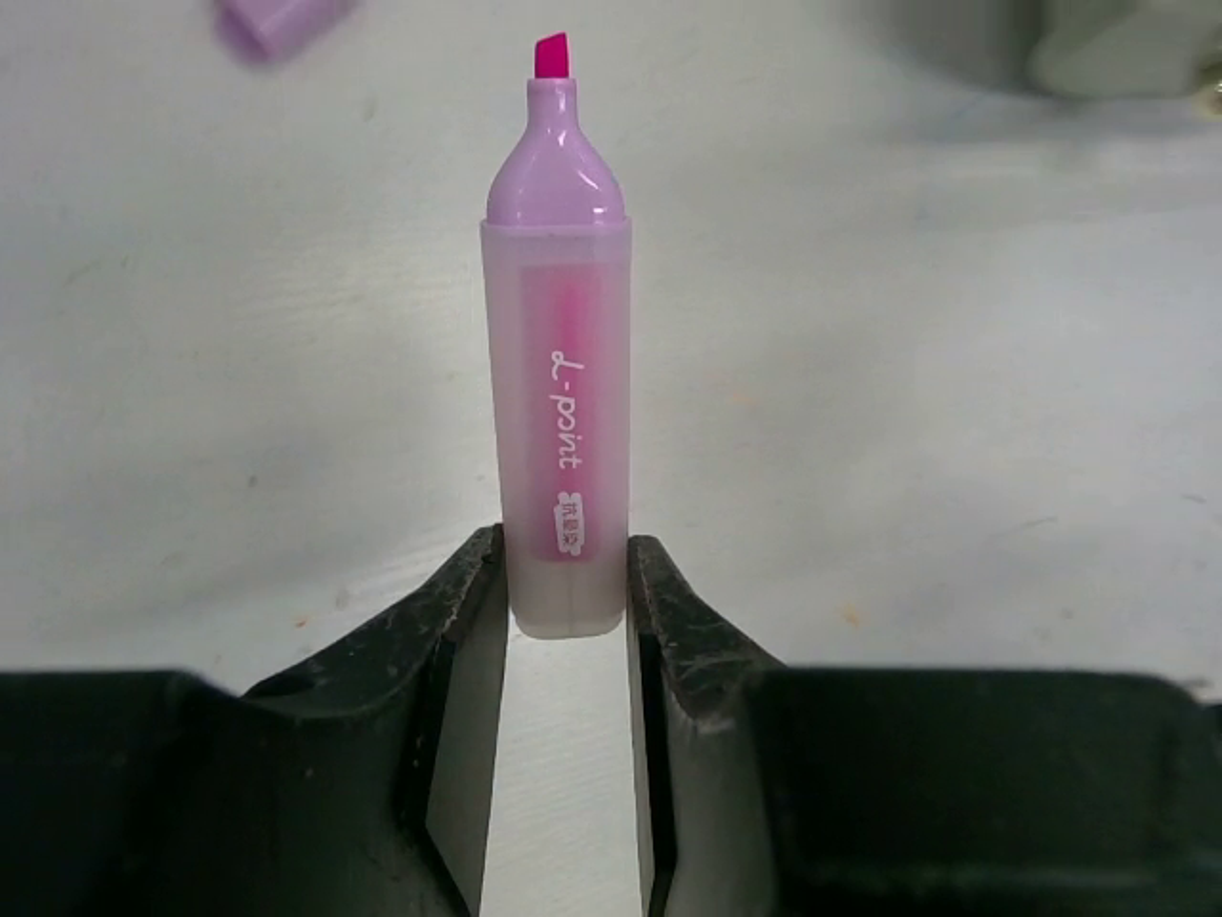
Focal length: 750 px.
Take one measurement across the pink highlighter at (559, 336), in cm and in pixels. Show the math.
True size: about 2.3 cm
Endpoints: (489, 336), (627, 336)
Size in the image = 627 - 489 = 138 px
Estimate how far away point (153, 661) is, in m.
0.22
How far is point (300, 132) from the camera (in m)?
0.22
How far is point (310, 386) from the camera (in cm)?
22.4
